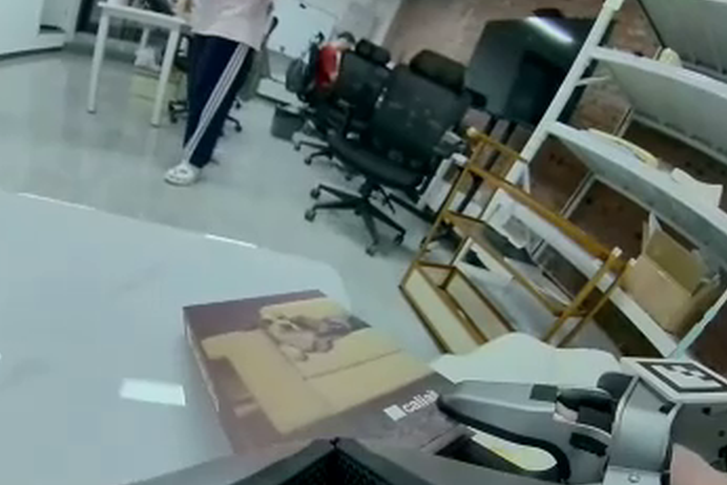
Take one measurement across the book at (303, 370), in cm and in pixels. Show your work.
Actual size ≈ 17.0 cm
Opposite edges: (203, 372), (432, 369)
Size in the image = √((432 - 203)² + (372 - 369)²) = 229 px
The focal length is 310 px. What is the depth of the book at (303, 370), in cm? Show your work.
Depth = focal length · actual size / size in the image = 310 · 17.0 / 229 = 23.0 cm
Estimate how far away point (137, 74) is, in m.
2.390
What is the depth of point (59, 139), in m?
1.390
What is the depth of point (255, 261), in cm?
46.4
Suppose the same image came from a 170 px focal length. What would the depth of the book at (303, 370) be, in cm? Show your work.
Depth = focal length · actual size / size in the image = 170 · 17.0 / 229 = 12.6 cm
